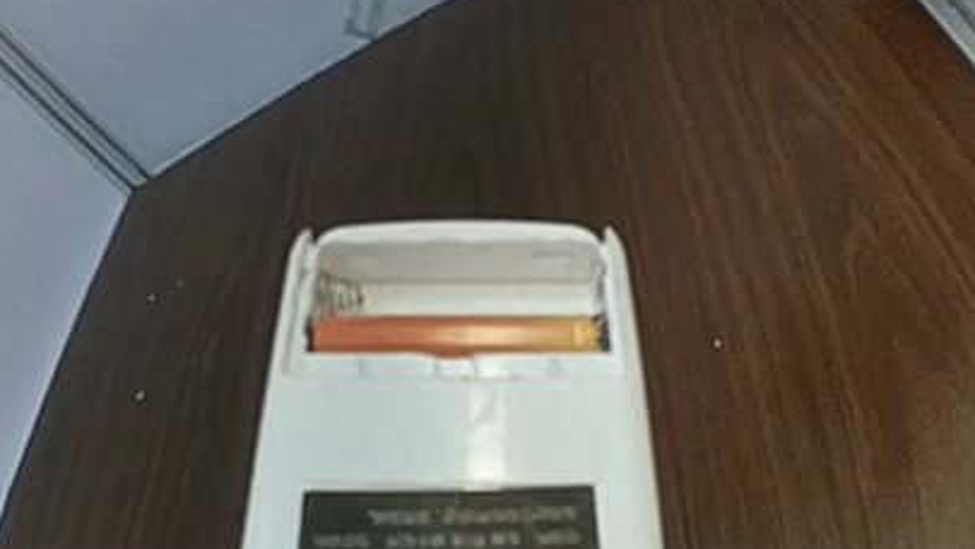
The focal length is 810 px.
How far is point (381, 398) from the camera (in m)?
0.109
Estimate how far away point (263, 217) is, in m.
0.595
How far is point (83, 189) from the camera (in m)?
0.810
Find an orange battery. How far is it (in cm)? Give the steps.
Location: (451, 335)
Edges: (314, 337), (600, 337)
Size in pixels = 600 − 314 = 286 px
True size ≈ 4.3 cm
Distance = focal length × true size / size in pixels = 810 × 4.3 / 286 = 12.2 cm
